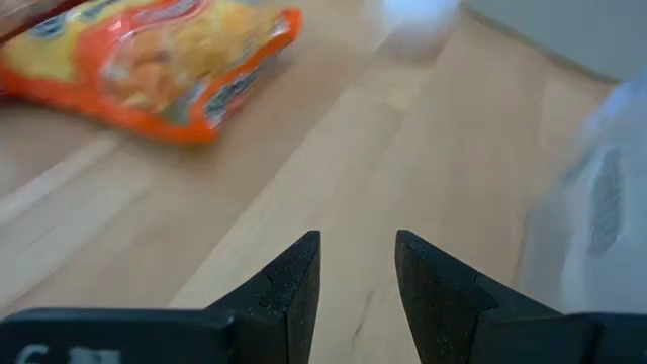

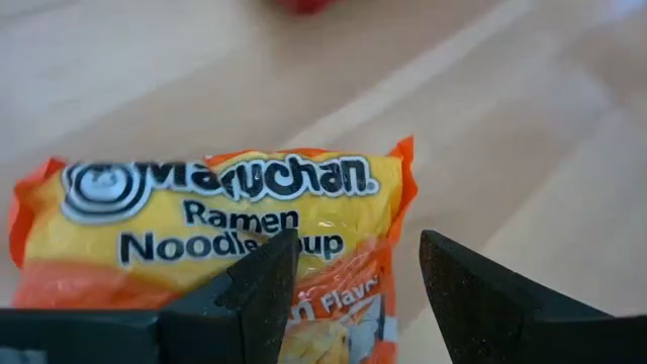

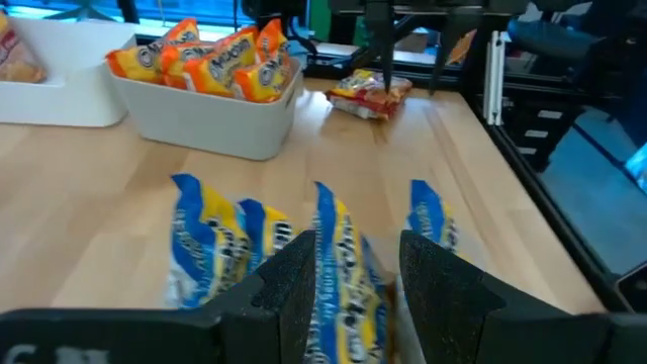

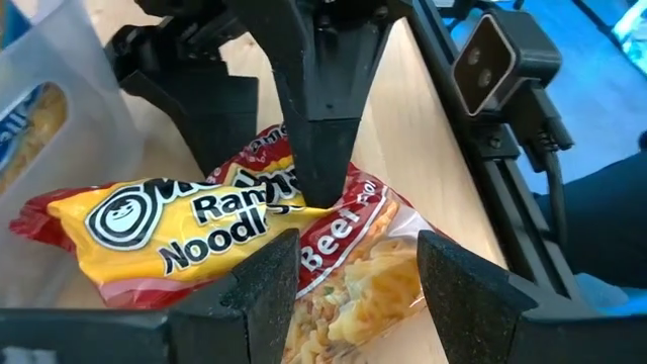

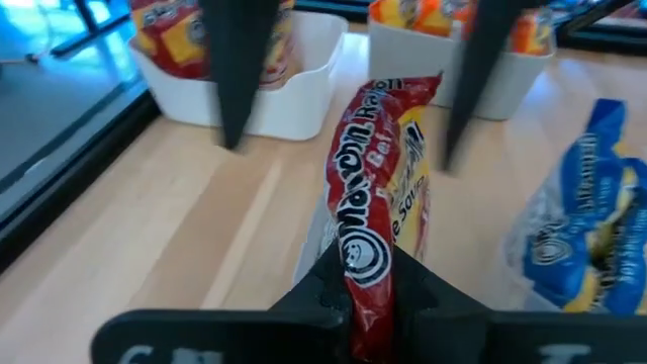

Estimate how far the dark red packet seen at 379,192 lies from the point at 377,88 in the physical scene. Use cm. about 4.4 centimeters
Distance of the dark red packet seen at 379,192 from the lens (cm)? about 8.5 centimeters
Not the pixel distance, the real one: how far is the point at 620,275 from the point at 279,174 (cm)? about 24.5 centimeters
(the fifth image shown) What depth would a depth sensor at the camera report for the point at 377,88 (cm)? about 11.1 centimeters
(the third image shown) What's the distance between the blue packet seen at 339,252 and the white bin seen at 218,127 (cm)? about 24.1 centimeters
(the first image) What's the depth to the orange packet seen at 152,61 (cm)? about 15.9 centimeters
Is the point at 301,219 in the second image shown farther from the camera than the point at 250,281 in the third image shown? yes
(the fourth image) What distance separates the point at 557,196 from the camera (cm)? about 15.9 centimeters
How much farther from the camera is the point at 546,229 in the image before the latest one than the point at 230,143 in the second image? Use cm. 3.1 centimeters
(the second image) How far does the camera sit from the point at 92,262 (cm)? about 8.5 centimeters
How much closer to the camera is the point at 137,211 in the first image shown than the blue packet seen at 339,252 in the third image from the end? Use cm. 3.1 centimeters
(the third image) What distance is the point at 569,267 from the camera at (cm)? about 32.9 centimeters
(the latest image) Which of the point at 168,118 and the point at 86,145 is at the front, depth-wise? the point at 86,145
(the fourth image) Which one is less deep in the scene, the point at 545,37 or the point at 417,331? the point at 417,331
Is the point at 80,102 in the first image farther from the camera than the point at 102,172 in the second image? yes
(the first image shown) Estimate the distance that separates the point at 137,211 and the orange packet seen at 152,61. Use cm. about 7.4 centimeters
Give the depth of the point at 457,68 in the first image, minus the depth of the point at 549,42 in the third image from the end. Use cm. -136.0 centimeters
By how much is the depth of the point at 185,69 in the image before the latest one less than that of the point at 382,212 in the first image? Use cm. 3.0 centimeters
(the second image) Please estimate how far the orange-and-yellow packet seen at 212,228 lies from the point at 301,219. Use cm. about 2.7 centimeters
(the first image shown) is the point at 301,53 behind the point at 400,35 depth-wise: no
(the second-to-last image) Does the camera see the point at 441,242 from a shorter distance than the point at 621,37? yes
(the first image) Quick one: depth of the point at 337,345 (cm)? about 13.8 centimeters
